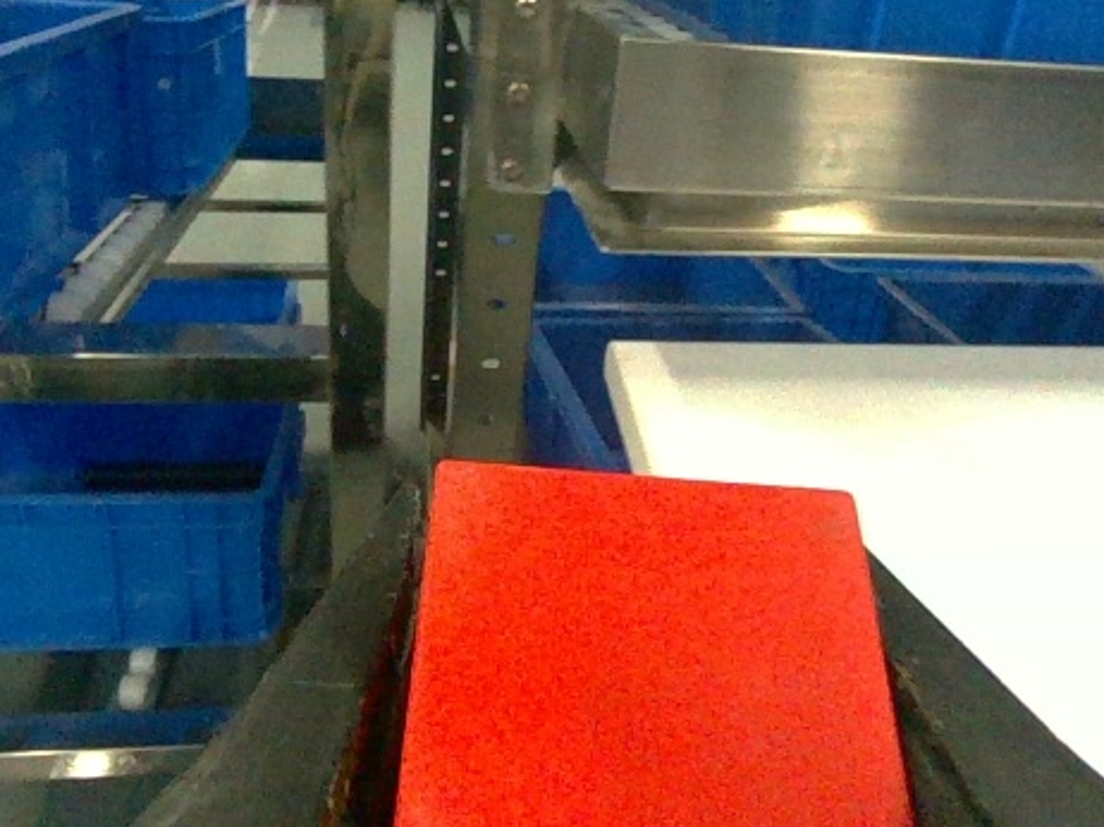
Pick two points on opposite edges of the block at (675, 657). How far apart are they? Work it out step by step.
True size ~ 3.4 cm
Endpoints: (412, 657), (885, 657)
Size in the image = 885 - 412 = 473 px
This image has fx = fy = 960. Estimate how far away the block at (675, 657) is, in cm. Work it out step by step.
Distance from the camera = focal length * true size / size in the image = 960 * 3.4 / 473 = 6.9 cm
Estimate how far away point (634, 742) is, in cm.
6.6
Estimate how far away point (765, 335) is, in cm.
110.4
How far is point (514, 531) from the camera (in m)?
0.07
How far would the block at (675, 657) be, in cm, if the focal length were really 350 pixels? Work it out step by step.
Distance from the camera = focal length * true size / size in the image = 350 * 3.4 / 473 = 2.5 cm
